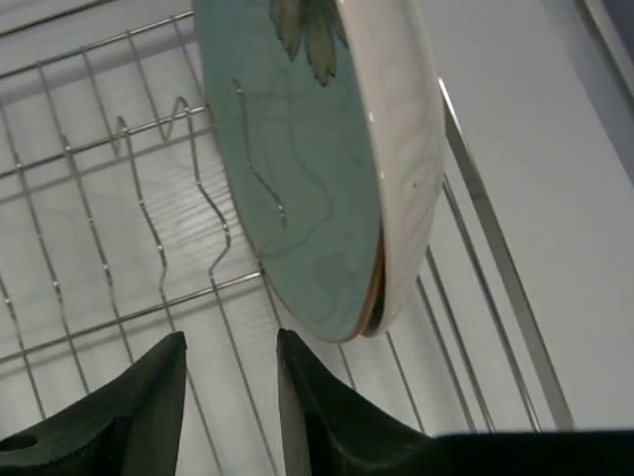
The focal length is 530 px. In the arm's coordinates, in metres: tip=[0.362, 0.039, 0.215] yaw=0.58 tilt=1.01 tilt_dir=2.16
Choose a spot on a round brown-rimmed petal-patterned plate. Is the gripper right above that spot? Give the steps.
Round brown-rimmed petal-patterned plate: pixel (313, 154)
Where the gripper would land: (249, 348)
Gap right in the image: about 0.030 m
Gap up in the image: about 0.076 m
Image right, in the arm's axes = (cos(yaw), sin(yaw)) = (cos(0.58), sin(0.58)) = (0.836, 0.548)
Image up, in the arm's axes = (-sin(yaw), cos(yaw)) = (-0.548, 0.836)
Move = gap right * image right + gap up * image up = 0.030 * (0.836, 0.548) + 0.076 * (-0.548, 0.836) = (-0.017, 0.080) m
Target = tip + move = (0.362, 0.039) + (-0.017, 0.080) = (0.345, 0.119) m
Distance to move = sqrt((-0.017)^2 + 0.080^2) = 0.082 m
Lined up (within 0.02 m)? 0.082 >= 0.02, so no
